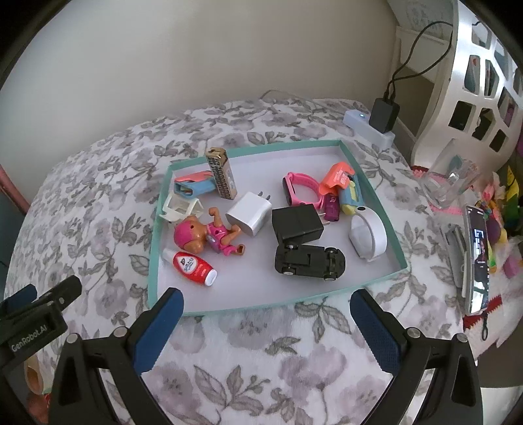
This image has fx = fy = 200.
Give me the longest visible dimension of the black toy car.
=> 7.4 centimeters
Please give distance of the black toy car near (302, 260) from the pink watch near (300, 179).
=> 12.7 centimeters
